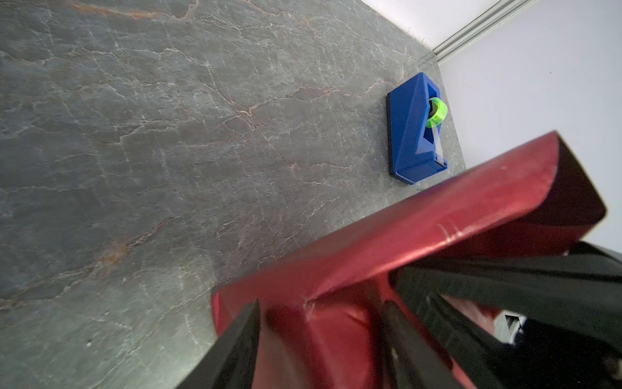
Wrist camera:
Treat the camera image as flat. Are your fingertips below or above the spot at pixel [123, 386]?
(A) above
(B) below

A

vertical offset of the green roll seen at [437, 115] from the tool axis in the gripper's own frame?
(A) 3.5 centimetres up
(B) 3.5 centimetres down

A

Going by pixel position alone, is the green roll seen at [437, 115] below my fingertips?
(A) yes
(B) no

B

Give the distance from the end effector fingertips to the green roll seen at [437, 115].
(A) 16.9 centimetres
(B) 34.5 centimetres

B

